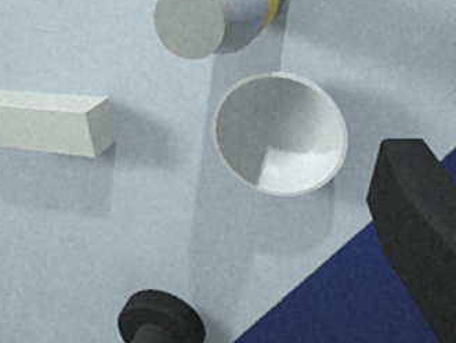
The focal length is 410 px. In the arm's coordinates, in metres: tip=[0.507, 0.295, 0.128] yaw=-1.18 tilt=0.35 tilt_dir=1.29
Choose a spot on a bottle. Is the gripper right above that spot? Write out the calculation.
Bottle: pixel (221, 3)
Where the gripper would land: (295, 16)
Gap right in the picture ≈ -0.013 m
Gap up in the picture ≈ 0.025 m
Picture right, in the arm's axes = (cos(yaw), sin(yaw)) = (cos(-1.18), sin(-1.18)) = (0.381, -0.925)
Picture up, in the arm's axes = (-sin(yaw), cos(yaw)) = (0.925, 0.381)
Move = gap right × picture right + gap up × picture up = -0.013 × (0.381, -0.925) + 0.025 × (0.925, 0.381) = (0.018, 0.022) m
Target = tip + move = (0.507, 0.295) + (0.018, 0.022) = (0.525, 0.317) m
Length of the move = √(0.018² + 0.022²) = 0.028 m
Lined up (within 0.02 m)? 0.028 ≥ 0.02, so no
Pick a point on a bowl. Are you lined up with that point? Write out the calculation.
Bowl: pixel (279, 133)
Where the gripper would land: (295, 16)
Gap right in the picture ≈ -0.006 m
Gap up in the picture ≈ -0.084 m
Picture right, in the arm's axes = (cos(yaw), sin(yaw)) = (cos(-1.18), sin(-1.18)) = (0.381, -0.925)
Picture up, in the arm's axes = (-sin(yaw), cos(yaw)) = (0.925, 0.381)
Move = gap right × picture right + gap up × picture up = -0.006 × (0.381, -0.925) + (-0.084) × (0.925, 0.381) = (-0.080, -0.026) m
Target = tip + move = (0.507, 0.295) + (-0.080, -0.026) = (0.427, 0.269) m
Length of the move = √((-0.080)² + (-0.026)²) = 0.084 m
Lined up (within 0.02 m)? 0.084 ≥ 0.02, so no
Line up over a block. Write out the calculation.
Block: pixel (43, 122)
Where the gripper would land: (295, 16)
Gap right in the picture ≈ -0.186 m
Gap up in the picture ≈ -0.084 m
Picture right, in the arm's axes = (cos(yaw), sin(yaw)) = (cos(-1.18), sin(-1.18)) = (0.381, -0.925)
Picture up, in the arm's axes = (-sin(yaw), cos(yaw)) = (0.925, 0.381)
Move = gap right × picture right + gap up × picture up = -0.186 × (0.381, -0.925) + (-0.084) × (0.925, 0.381) = (-0.149, 0.140) m
Target = tip + move = (0.507, 0.295) + (-0.149, 0.140) = (0.358, 0.435) m
Length of the move = √((-0.149)² + 0.140²) = 0.204 m
Lined up to begin with (within 0.02 m)? 0.204 ≥ 0.02, so no
